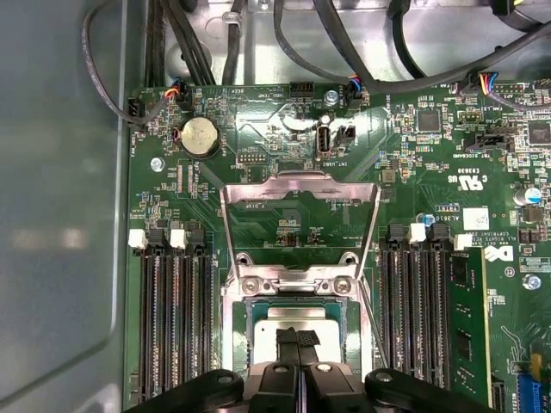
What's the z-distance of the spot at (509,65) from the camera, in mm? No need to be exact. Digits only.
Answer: 195
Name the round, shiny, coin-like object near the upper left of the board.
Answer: A coin cell battery
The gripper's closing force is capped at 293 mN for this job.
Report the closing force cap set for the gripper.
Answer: The closing force is capped at 293 mN.
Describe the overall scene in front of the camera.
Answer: An electronics board sits inside a grey metal case, with dark cables running along the top. A metal socket frame is open in the middle, with banks of long dark slots on either side. A black gripper reaches in from the bottom edge.
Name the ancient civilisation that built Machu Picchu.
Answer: Machu Picchu was built by the Inca civilisation.
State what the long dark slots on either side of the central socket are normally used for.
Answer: Holding memory modules
